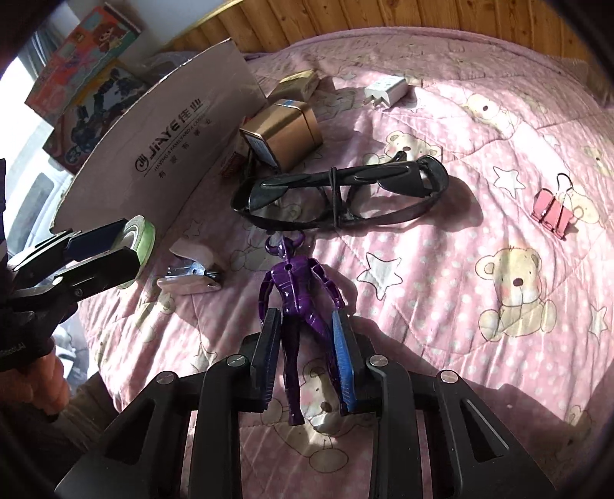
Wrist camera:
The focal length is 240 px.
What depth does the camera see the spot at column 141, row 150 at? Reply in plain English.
Along the camera's viewing axis, the spot at column 141, row 150 is 179 millimetres out.
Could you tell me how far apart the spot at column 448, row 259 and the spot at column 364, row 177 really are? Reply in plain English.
In the real scene, the spot at column 448, row 259 and the spot at column 364, row 177 are separated by 71 millimetres, point to point.
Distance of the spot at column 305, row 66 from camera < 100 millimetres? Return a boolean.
false
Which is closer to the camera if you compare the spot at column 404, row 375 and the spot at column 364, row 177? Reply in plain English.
Of the spot at column 404, row 375 and the spot at column 364, row 177, nearest the camera position is the spot at column 404, row 375.
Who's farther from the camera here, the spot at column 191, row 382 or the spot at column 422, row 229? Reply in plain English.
Out of the spot at column 191, row 382 and the spot at column 422, row 229, the one further from the camera is the spot at column 422, row 229.
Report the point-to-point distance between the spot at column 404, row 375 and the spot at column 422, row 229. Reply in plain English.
distance from the spot at column 404, row 375 to the spot at column 422, row 229 is roughly 95 millimetres
